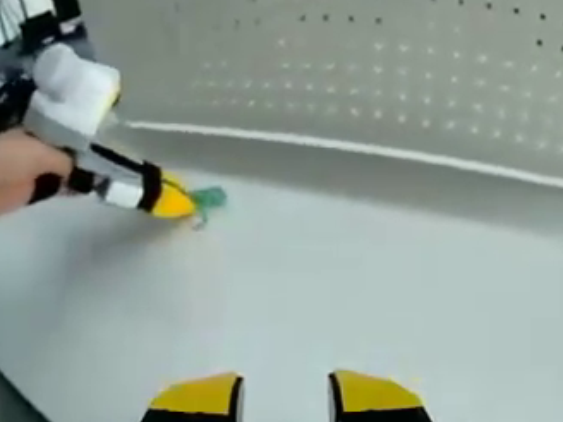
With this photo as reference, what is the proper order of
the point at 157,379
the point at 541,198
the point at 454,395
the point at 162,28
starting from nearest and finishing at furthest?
1. the point at 454,395
2. the point at 157,379
3. the point at 541,198
4. the point at 162,28

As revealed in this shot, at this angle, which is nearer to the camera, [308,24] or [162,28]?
[308,24]

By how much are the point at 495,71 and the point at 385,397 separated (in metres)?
0.31

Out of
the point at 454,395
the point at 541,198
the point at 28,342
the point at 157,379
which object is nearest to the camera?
the point at 454,395

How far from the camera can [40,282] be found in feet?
1.01

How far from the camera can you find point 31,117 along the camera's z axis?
22.5 cm

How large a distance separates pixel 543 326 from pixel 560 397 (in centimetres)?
5.8

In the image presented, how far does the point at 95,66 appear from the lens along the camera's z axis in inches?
9.69

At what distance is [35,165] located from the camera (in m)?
0.24

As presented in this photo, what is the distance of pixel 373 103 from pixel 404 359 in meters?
0.25

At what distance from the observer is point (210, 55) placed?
398 mm

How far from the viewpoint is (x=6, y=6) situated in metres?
3.42

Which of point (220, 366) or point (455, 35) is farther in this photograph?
point (455, 35)

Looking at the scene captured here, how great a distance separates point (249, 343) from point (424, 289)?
135 millimetres

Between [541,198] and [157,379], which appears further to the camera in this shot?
[541,198]

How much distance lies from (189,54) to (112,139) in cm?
20.5

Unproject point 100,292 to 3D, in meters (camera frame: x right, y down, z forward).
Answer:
(-0.162, 0.074, 0.293)

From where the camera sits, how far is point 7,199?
9.52 inches

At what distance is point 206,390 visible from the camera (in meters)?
0.09

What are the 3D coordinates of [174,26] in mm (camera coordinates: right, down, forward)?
(-131, -223, 388)

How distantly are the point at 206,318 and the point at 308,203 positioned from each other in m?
0.15

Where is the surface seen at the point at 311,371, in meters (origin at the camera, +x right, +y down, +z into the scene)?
(0.019, 0.105, 0.221)

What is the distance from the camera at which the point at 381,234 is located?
304 millimetres
